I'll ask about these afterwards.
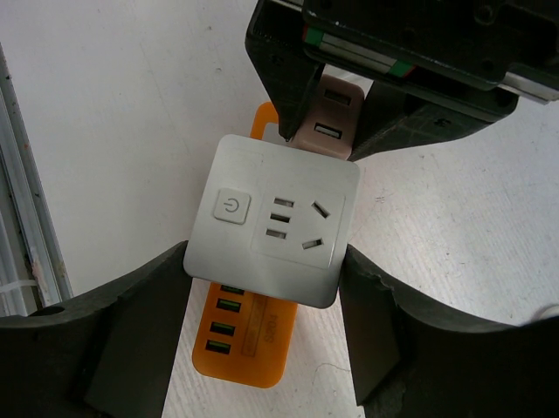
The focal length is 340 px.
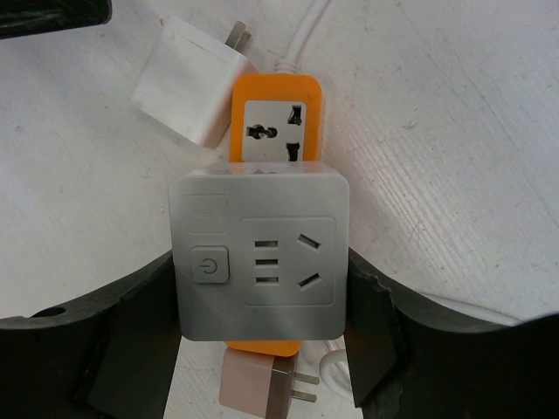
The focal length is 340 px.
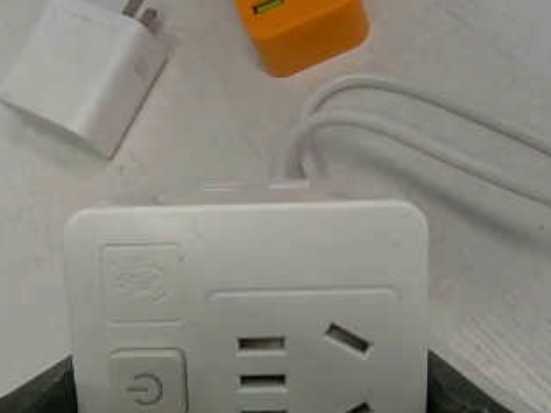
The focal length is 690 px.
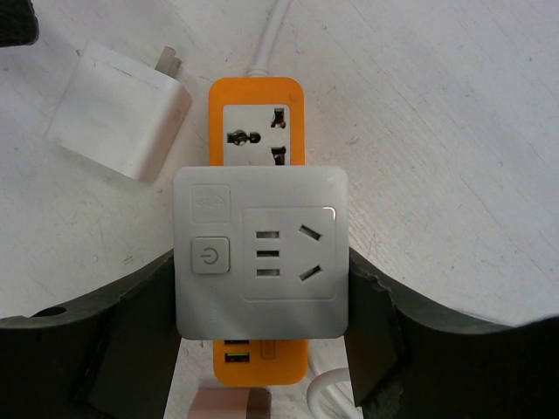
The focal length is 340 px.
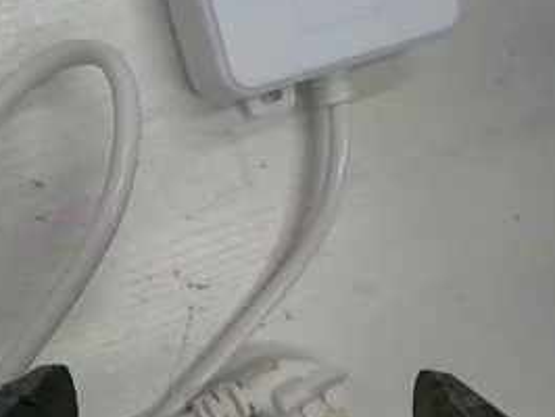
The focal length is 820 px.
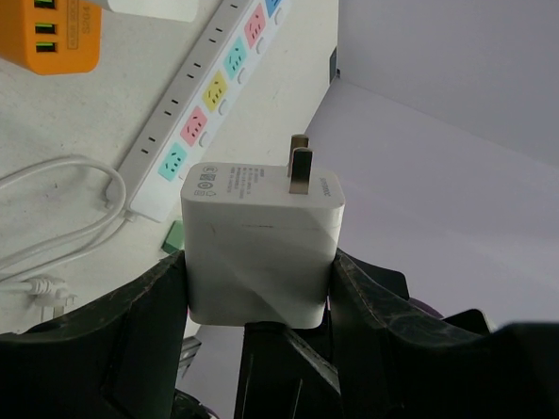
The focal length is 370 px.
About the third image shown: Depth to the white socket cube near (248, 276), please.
about 10.9cm
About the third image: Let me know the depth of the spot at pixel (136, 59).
about 31.0cm
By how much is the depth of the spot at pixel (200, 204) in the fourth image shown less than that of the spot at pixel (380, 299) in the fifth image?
16.9cm
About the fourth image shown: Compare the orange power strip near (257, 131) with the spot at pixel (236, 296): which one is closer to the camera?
the spot at pixel (236, 296)
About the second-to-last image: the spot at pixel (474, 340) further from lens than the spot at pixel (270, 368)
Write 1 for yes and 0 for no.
1
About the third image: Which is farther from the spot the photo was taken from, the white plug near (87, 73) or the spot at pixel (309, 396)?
the white plug near (87, 73)
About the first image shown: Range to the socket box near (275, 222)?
about 13.0cm
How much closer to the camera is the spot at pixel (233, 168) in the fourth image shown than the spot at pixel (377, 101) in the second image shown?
9.0cm
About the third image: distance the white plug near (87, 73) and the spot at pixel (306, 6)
about 9.6cm
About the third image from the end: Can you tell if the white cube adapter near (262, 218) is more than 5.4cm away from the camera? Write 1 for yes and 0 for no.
1
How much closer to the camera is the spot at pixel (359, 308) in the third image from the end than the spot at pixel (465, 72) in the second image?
8.6cm
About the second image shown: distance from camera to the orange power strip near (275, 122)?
about 18.4cm
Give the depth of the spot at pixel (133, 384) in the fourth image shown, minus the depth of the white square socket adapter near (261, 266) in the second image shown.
-2.6cm
